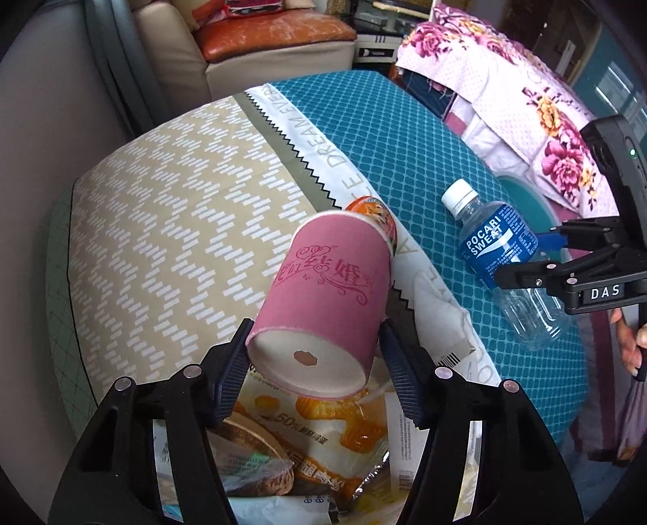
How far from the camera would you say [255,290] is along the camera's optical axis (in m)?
0.186

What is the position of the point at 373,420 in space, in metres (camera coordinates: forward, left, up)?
(0.139, -0.038, -0.106)

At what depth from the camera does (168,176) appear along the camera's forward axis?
0.737ft

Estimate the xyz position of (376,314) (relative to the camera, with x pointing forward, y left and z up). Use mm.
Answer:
(113, -28, -24)

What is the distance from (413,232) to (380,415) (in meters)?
0.155

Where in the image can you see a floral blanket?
(506, 89)

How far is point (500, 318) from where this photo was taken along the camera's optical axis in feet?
0.607

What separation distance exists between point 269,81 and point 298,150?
33.52 inches

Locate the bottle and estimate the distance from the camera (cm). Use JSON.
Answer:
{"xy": [497, 242], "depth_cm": 15.7}

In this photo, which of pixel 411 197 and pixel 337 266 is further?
pixel 411 197

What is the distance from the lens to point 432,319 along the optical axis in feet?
0.585

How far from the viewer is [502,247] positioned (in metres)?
0.155

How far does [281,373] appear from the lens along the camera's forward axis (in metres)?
0.108

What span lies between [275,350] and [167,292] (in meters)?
0.135

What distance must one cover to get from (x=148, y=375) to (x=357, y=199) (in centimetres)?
23.9

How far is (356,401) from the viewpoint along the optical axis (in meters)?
0.147

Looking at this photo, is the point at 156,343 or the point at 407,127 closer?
the point at 156,343

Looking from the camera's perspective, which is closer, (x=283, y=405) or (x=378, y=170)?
(x=283, y=405)

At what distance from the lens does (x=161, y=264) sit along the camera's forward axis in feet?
0.620

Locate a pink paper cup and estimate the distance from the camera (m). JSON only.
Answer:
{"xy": [324, 291], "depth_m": 0.104}
